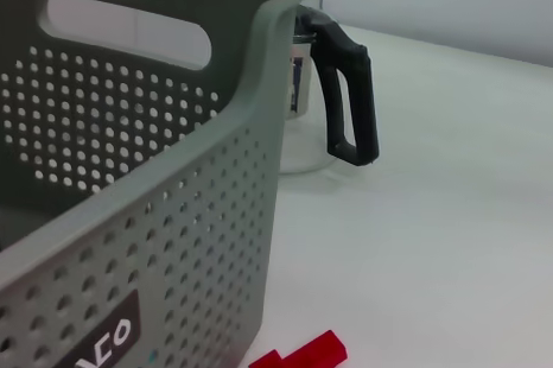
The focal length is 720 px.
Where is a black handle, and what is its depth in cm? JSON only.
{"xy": [335, 51], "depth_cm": 52.2}
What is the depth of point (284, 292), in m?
0.433
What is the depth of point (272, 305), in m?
0.421
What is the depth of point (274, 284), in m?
0.440
